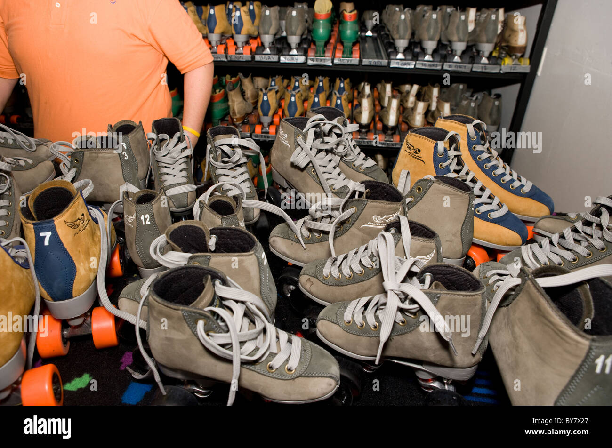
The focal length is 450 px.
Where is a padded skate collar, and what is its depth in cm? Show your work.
Pixel: (185, 284)
Edge pixels: (153, 291), (224, 277)
Size in pixels = √((224 − 153)² + (291 − 277)²) = 72 px
Actual size ≈ 8.9 cm
Distance from the camera = focal length × actual size ÷ size in pixels = 450 × 8.9 ÷ 72 = 55.6 cm
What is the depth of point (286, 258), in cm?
81.9
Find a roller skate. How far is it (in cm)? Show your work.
Pixel: (241, 333)
Edge pixels: (147, 299), (334, 390)
Size in pixels = √((334 − 147)² + (390 − 299)²) = 208 px
Actual size ≈ 25.7 cm
Distance from the camera = focal length × actual size ÷ size in pixels = 450 × 25.7 ÷ 208 = 55.6 cm
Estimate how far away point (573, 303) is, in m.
0.56
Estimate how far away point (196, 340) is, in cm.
53.3
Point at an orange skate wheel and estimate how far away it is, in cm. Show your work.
Pixel: (51, 337)
Edge pixels: (45, 309), (54, 356)
Size in pixels = √((54 − 45)² + (356 − 309)²) = 48 px
Actual size ≈ 6.5 cm
Distance from the camera = focal length × actual size ÷ size in pixels = 450 × 6.5 ÷ 48 = 60.9 cm
